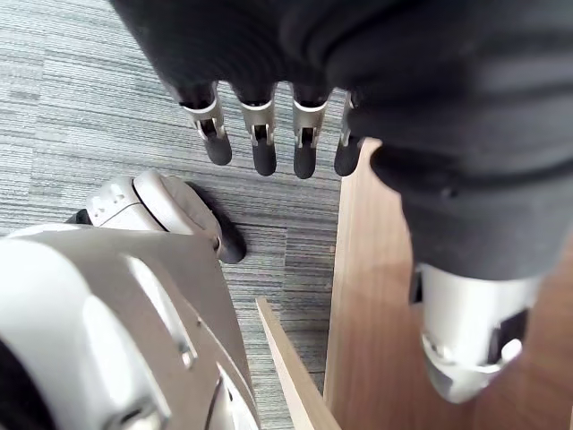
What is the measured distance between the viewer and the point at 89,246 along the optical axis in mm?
96

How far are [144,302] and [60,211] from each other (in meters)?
0.519

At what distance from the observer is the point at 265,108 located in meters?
0.130

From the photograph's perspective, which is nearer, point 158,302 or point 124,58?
point 158,302

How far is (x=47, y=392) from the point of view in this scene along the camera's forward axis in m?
0.064

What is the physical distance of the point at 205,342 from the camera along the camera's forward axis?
0.426ft

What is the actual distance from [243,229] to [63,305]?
48.3cm

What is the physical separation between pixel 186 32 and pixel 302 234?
1.768 ft

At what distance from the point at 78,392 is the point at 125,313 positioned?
0.079 feet

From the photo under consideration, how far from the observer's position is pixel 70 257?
0.083 metres

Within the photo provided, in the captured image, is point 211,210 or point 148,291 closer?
point 148,291

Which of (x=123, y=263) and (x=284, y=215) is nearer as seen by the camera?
(x=123, y=263)

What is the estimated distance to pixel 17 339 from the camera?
65 millimetres

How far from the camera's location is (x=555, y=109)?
0.117 ft

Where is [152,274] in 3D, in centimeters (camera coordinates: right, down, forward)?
(-6.3, 2.4, 12.0)

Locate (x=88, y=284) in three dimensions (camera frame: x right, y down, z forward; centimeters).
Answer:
(-6.3, 1.9, 8.2)

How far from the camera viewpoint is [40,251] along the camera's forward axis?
0.255 ft
